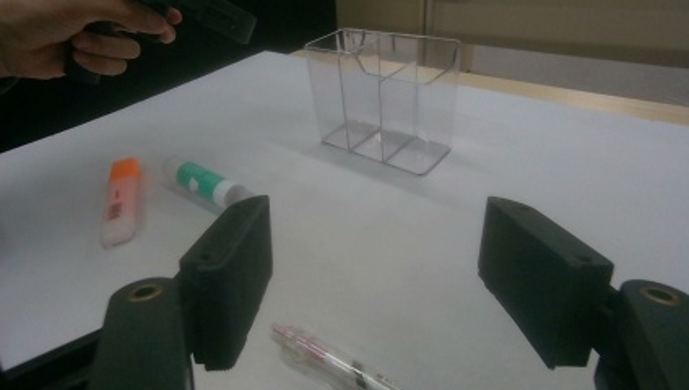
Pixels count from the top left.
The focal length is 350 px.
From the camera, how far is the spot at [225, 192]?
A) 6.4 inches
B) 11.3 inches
B
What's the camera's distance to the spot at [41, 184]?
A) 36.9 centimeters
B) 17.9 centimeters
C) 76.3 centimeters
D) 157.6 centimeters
A
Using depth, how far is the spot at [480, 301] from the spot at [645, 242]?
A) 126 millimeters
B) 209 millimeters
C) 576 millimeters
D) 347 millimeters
A
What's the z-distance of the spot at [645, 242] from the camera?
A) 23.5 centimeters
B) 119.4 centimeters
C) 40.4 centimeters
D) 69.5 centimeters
A
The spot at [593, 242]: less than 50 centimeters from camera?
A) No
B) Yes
B
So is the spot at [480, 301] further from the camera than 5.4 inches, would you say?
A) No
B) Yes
B
